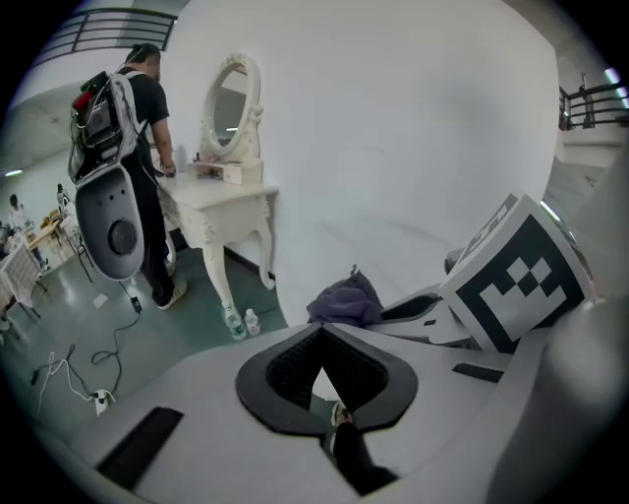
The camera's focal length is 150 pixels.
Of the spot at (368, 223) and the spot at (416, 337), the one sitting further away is the spot at (368, 223).
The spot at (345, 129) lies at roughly 50.2 cm from the camera.
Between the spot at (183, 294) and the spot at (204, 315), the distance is 29.2 cm.
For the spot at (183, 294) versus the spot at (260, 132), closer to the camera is the spot at (260, 132).
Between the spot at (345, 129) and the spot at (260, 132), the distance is 46.4 cm.
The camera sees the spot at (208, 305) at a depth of 84.0 cm.
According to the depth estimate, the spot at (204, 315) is 78.1 cm from the camera.
